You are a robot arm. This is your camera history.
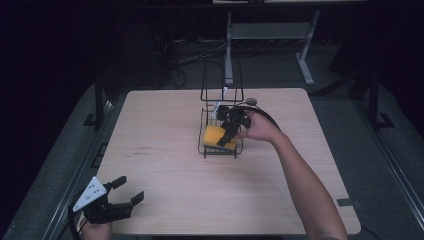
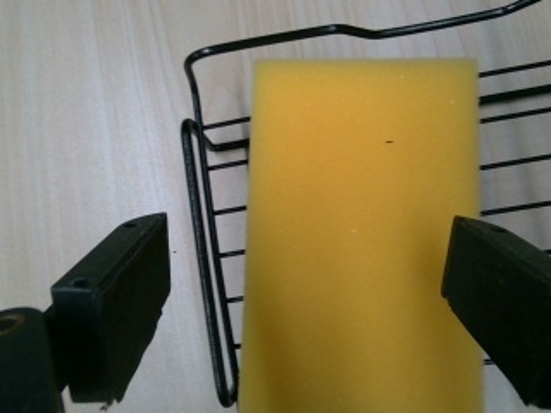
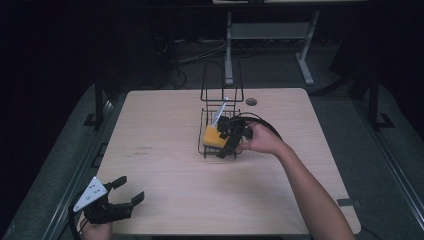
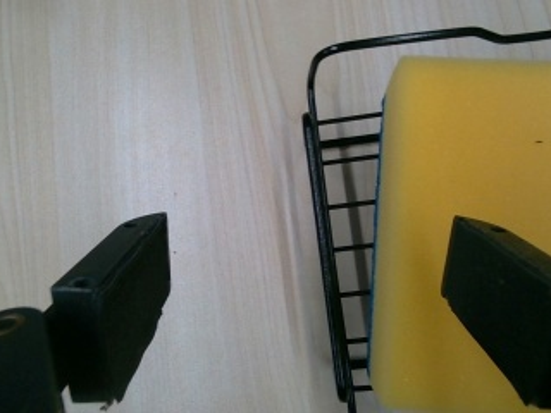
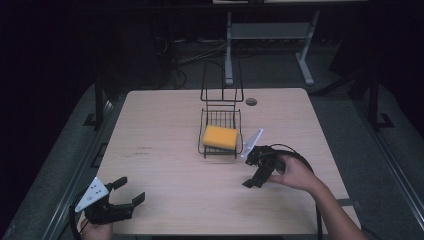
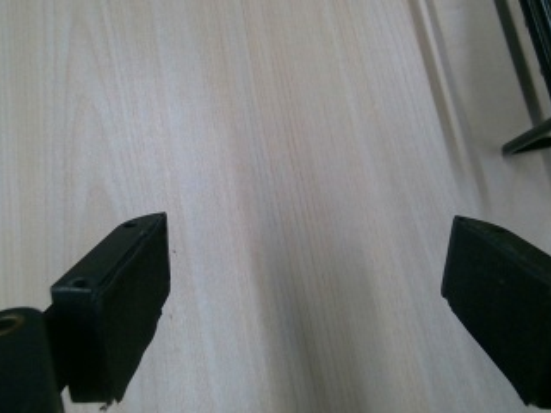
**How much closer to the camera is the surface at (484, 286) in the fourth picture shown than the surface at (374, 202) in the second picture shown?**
3.4 cm

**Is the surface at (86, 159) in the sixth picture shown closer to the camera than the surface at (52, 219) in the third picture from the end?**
yep

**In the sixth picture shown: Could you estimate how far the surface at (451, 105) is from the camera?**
~15.6 cm

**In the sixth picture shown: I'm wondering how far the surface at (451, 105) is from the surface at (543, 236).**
~6.2 cm

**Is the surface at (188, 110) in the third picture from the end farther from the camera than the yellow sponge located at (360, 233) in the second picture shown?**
yep

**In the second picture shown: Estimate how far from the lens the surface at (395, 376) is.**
~10.6 cm

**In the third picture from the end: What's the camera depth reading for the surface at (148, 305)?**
~8.0 cm

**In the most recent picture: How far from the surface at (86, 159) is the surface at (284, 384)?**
~12.8 cm

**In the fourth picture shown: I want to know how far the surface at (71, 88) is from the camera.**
~20.4 cm

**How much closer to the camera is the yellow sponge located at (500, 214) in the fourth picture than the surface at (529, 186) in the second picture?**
6.0 cm

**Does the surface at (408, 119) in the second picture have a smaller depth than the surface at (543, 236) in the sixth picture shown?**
yep

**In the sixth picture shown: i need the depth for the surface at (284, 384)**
~14.5 cm

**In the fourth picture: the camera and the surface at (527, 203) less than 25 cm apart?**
yep

